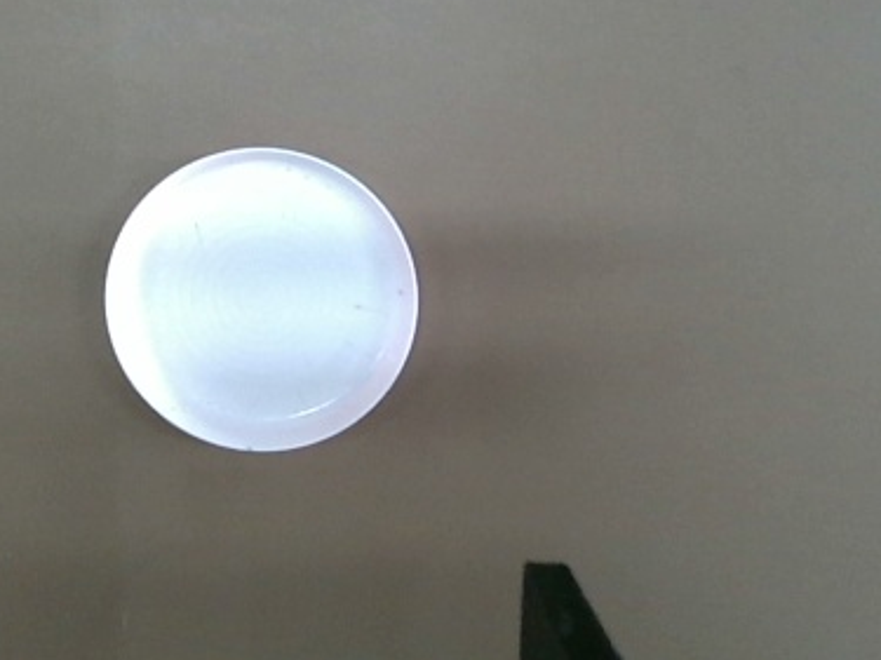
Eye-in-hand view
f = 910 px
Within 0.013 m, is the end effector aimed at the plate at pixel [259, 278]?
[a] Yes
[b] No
b
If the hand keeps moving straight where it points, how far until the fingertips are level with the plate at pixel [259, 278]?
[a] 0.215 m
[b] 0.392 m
b
